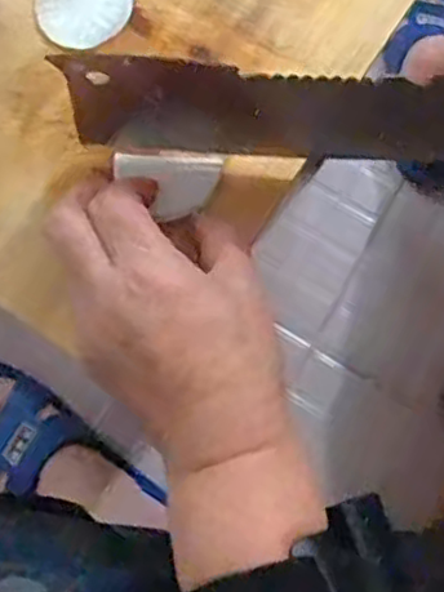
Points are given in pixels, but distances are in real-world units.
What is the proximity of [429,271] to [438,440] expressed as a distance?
169mm

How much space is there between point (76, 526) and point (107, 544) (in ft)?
0.06

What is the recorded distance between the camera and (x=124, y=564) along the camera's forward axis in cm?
38.2

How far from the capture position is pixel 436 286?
84.0cm

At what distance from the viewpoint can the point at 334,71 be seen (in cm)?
41.5

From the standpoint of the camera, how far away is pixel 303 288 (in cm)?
83.8

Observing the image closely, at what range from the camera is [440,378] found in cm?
82.6

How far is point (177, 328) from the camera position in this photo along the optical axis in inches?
12.94

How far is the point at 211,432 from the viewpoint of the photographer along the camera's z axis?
32.9 cm

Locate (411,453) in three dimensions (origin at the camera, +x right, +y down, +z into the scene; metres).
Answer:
(0.187, 0.150, 0.810)

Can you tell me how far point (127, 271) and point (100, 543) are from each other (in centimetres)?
14.2

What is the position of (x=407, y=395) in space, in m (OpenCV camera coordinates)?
(0.189, 0.096, 0.822)

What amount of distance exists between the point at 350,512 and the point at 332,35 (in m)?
0.24

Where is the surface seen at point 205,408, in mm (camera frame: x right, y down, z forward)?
(-6, 43, 329)

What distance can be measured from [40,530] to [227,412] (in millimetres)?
125

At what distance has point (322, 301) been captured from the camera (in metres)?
0.84

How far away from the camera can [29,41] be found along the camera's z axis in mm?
410

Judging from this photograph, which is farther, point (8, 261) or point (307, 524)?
point (8, 261)

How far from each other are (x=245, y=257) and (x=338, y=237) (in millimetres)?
494
